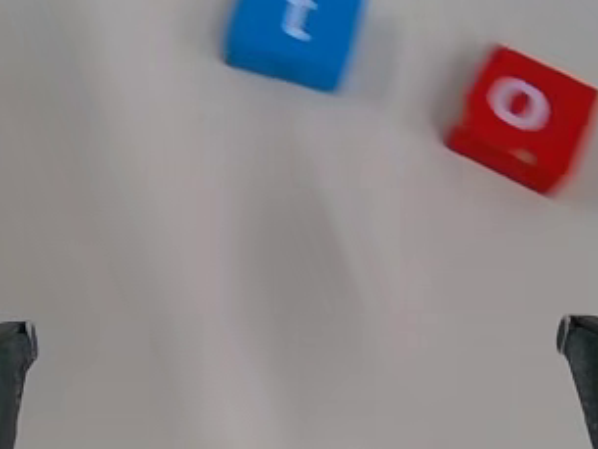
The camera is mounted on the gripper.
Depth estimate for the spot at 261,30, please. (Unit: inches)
7.8in.
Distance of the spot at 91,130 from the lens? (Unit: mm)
188mm.
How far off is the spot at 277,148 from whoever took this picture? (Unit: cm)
19.3cm.
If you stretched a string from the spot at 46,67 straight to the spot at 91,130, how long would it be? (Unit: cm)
2.2cm.
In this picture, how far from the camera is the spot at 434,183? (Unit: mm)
193mm.
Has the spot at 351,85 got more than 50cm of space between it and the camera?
No.
